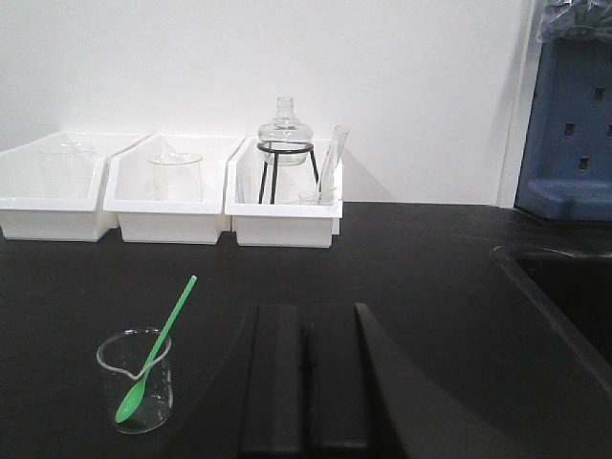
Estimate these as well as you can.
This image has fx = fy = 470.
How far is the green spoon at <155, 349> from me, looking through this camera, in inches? 13
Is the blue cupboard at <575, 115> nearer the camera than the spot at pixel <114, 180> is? no
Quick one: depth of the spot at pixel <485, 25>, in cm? 75
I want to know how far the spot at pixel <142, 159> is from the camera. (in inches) 28
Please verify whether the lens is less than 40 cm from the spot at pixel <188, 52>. no
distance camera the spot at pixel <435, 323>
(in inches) 19
